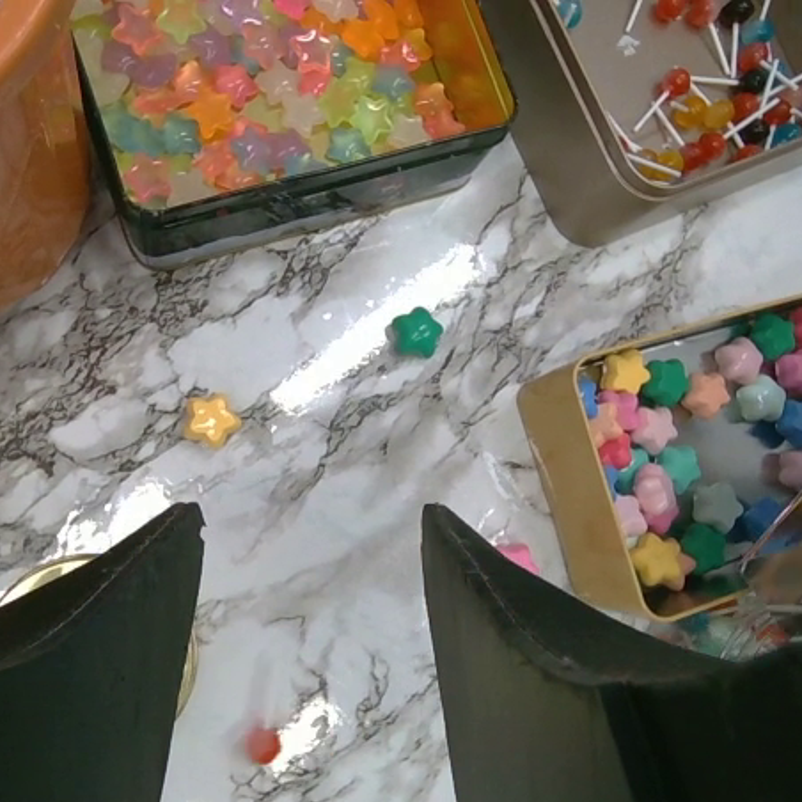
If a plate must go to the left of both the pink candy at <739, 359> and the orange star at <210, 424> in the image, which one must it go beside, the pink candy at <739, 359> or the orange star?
the orange star

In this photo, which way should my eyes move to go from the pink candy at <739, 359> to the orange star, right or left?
left

